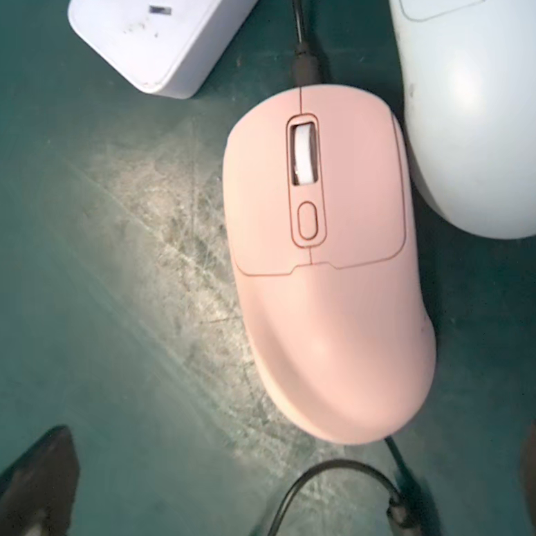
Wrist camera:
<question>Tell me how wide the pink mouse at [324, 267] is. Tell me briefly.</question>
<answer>It's about 5.3 centimetres across.</answer>
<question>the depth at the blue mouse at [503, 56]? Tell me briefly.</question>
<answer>Depth: 12.2 centimetres.</answer>
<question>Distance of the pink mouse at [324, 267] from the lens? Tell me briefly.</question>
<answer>The camera is 12.8 centimetres from the pink mouse at [324, 267].</answer>
